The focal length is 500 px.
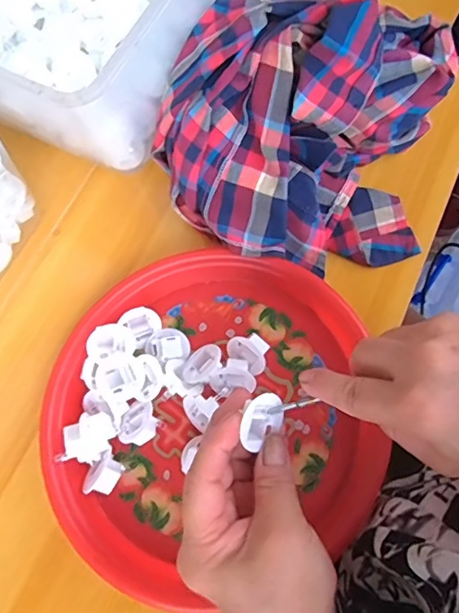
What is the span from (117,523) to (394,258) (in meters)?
0.285

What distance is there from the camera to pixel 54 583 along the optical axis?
1.243 ft

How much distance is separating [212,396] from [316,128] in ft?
0.710

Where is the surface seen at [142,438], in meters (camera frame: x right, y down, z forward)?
(-0.060, 0.092, 0.375)

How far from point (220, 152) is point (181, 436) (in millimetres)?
213

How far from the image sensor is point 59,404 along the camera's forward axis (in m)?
0.379

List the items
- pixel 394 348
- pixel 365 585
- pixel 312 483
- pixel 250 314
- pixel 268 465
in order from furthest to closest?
pixel 250 314 > pixel 312 483 > pixel 365 585 > pixel 268 465 > pixel 394 348

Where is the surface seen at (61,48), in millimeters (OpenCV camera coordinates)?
(-129, -201, 392)

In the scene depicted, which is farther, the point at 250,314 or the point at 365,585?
the point at 250,314

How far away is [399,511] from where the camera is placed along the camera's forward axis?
322 millimetres

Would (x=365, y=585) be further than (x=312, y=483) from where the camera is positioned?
No

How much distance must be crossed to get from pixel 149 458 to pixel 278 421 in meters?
0.128

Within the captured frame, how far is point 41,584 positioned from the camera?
0.379 metres

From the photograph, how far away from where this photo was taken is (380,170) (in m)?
0.426

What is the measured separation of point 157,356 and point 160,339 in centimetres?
1.4

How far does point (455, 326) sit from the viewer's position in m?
0.253

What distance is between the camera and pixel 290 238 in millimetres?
395

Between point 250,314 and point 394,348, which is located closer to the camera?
point 394,348

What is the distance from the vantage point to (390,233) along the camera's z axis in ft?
1.340

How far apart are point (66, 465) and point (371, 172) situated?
1.087ft

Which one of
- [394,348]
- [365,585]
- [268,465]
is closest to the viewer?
[394,348]

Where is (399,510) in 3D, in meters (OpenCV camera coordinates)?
(0.111, 0.131, 0.323)

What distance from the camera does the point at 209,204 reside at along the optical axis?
0.386 metres
